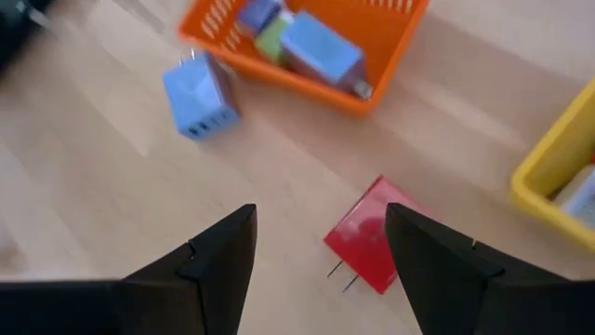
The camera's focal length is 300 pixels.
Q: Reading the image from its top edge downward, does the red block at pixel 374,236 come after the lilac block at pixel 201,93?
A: yes
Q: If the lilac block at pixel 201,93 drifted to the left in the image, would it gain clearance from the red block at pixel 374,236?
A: yes
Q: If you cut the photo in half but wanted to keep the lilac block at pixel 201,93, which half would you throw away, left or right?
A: right
